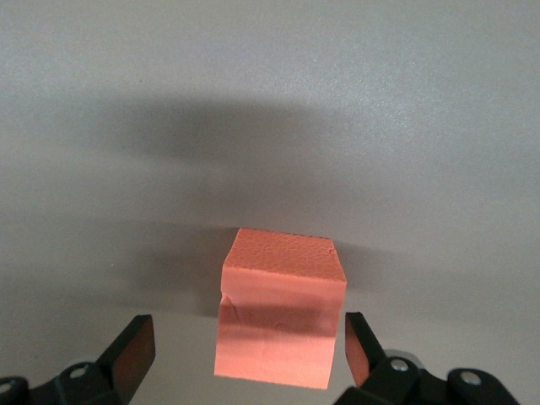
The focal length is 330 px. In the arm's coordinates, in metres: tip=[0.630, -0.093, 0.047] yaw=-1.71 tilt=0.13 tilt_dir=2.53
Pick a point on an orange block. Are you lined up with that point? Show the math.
Orange block: pixel (283, 283)
Spot straight below the gripper: (250, 322)
Offset right in the image ≈ 0.017 m
Offset up in the image ≈ 0.024 m
Image right, in the arm's axes = (cos(yaw), sin(yaw)) = (cos(-1.71), sin(-1.71)) = (-0.139, -0.990)
Image up, in the arm's axes = (-sin(yaw), cos(yaw)) = (0.990, -0.139)
Move = offset right × image right + offset up × image up = 0.017 × (-0.139, -0.990) + 0.024 × (0.990, -0.139) = (0.021, -0.020) m
Target = tip + move = (0.630, -0.093) + (0.021, -0.020) = (0.651, -0.113) m
Distance to move = √(0.021² + (-0.020)²) = 0.029 m
Lined up (within 0.02 m)? 0.029 ≥ 0.02, so no
